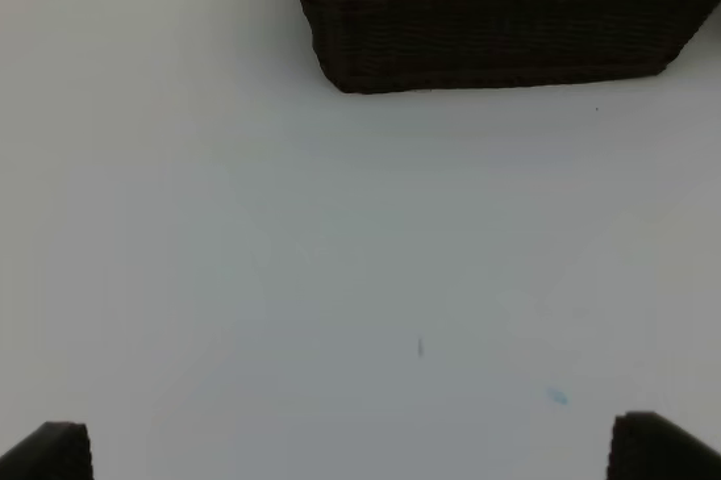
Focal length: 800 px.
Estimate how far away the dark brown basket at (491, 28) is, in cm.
48.2
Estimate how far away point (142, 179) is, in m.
0.491
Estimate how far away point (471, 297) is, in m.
0.446
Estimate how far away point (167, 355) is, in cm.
42.0
